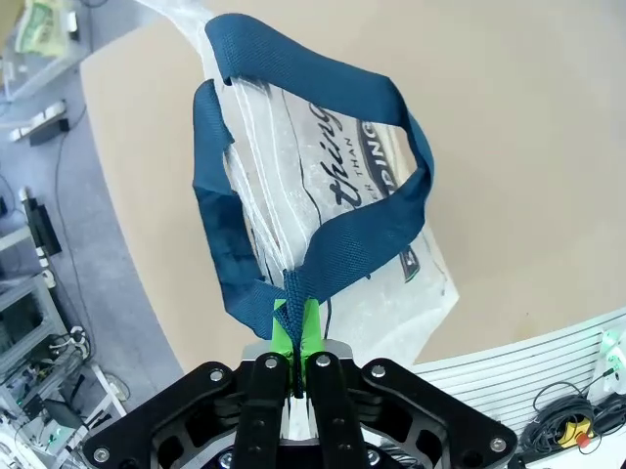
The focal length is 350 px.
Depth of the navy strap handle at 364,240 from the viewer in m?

0.175

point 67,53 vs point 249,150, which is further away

point 67,53

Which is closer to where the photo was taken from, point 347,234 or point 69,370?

point 347,234

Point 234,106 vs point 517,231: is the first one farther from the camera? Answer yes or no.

no

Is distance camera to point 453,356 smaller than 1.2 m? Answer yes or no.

yes

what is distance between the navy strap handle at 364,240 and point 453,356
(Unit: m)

0.423

